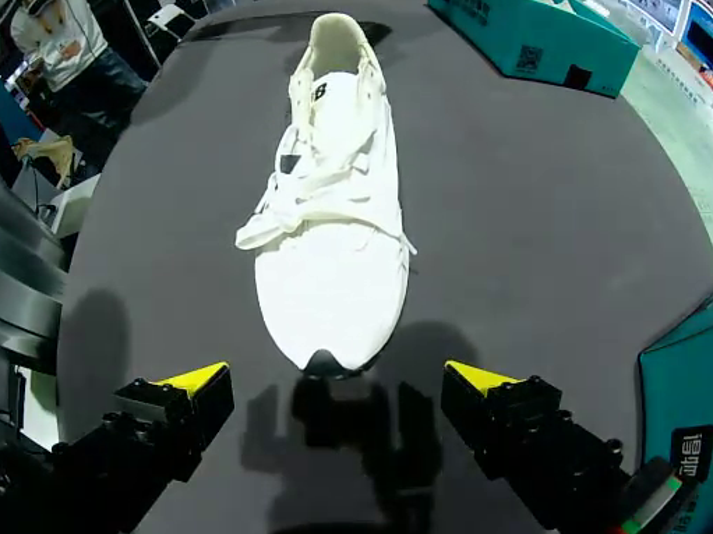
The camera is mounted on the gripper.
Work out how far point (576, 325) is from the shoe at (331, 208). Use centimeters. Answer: ~22.1 cm
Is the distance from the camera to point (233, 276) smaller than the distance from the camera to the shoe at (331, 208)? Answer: no
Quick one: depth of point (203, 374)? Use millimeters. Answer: ~92 mm
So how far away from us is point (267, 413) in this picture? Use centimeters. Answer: ~18.6 cm
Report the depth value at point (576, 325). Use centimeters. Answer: ~19.6 cm
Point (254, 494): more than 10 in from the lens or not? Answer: no
